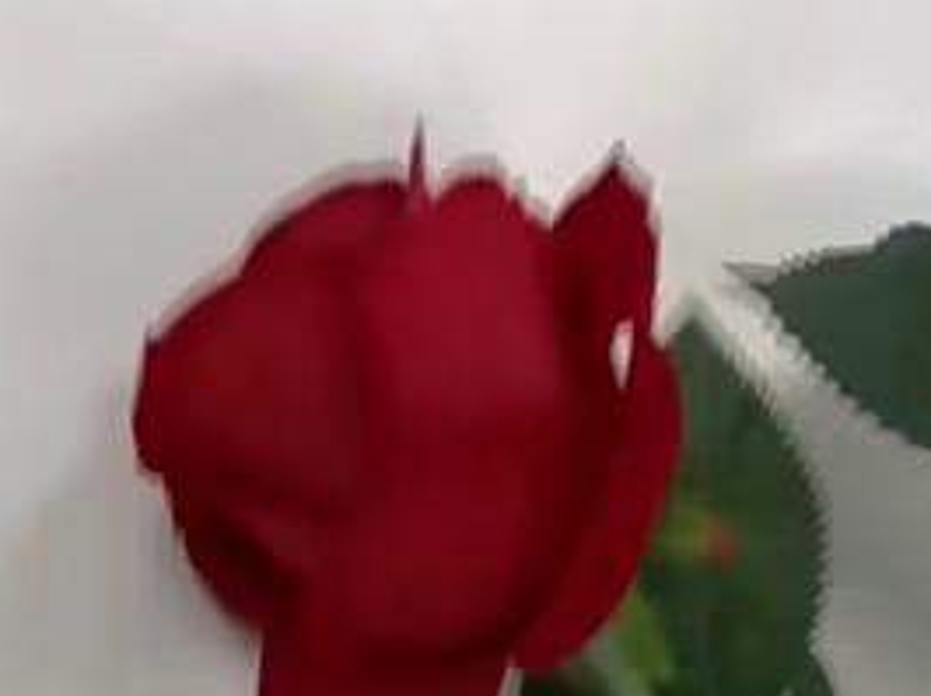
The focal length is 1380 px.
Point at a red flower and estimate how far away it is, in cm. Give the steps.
Pixel: (404, 452)
Endpoints: (331, 186), (537, 668)
Apparent span = √((537 - 331)² + (668 - 186)²) = 524 px
Real span ≈ 7.0 cm
Distance from the camera = focal length · real span / apparent span = 1380 · 7.0 / 524 = 18.4 cm
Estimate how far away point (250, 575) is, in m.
0.214
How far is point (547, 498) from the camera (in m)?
0.177
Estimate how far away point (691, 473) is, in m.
0.238
